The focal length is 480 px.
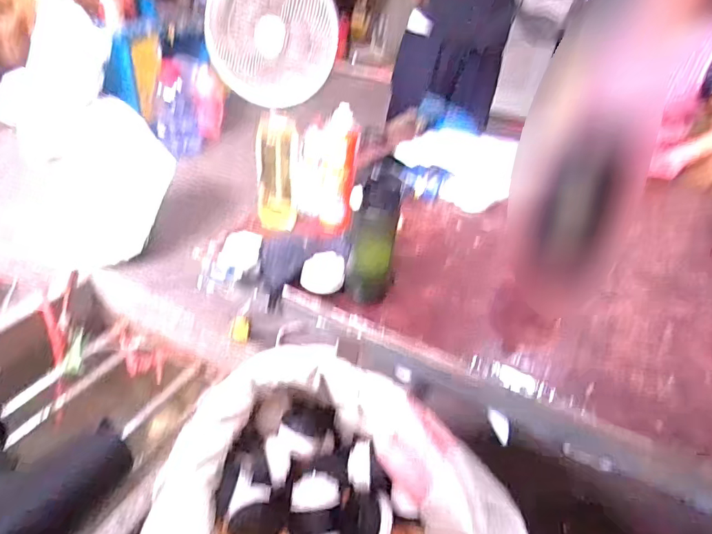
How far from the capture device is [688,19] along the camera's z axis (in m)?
1.324

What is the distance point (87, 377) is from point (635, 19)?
173.3 cm

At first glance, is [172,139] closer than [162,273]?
No

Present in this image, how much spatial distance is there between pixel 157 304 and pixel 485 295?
2.119ft

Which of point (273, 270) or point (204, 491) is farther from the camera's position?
point (273, 270)

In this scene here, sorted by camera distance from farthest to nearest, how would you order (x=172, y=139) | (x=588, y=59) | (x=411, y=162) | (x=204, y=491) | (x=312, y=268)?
1. (x=172, y=139)
2. (x=588, y=59)
3. (x=411, y=162)
4. (x=312, y=268)
5. (x=204, y=491)

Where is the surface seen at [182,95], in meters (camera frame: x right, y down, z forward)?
(-0.964, -0.953, 2.644)

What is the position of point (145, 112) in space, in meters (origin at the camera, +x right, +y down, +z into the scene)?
(-1.160, -0.853, 2.630)

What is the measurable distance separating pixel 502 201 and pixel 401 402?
2.038ft

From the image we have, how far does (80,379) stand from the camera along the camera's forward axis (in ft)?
3.033

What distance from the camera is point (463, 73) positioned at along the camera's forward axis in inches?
68.09

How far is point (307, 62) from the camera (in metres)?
1.313

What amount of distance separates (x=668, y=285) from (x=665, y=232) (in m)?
0.208

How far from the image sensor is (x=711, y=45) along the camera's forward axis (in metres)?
1.316

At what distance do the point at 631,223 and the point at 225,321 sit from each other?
890mm

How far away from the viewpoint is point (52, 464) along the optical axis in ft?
2.254

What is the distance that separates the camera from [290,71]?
4.349ft

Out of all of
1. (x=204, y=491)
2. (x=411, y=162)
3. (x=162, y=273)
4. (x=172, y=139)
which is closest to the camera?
(x=204, y=491)

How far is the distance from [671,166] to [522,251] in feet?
2.660

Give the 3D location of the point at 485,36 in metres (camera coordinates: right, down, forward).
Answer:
(0.448, -0.797, 1.646)

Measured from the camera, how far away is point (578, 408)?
0.672 m

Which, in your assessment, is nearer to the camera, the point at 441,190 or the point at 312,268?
the point at 312,268

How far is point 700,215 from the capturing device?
1127 mm
